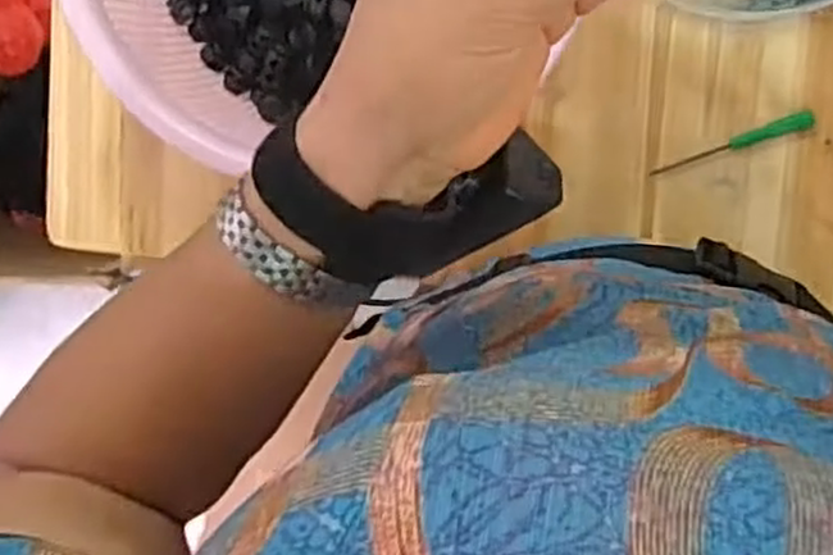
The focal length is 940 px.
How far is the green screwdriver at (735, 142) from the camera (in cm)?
54.3
